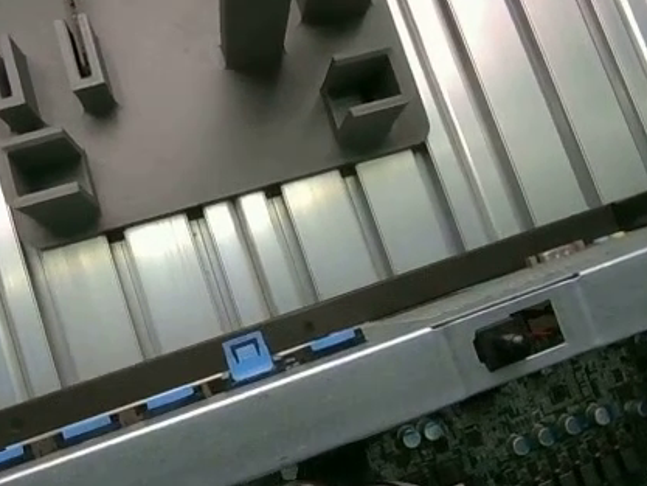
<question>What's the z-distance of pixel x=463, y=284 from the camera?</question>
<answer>29.6 cm or so.</answer>
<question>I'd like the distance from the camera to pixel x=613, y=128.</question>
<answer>33.7 cm or so.</answer>
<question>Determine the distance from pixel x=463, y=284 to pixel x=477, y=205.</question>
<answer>~4.7 cm</answer>
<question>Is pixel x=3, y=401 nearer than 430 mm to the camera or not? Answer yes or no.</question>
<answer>yes</answer>
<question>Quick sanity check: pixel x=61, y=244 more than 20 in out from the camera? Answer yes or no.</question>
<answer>no</answer>
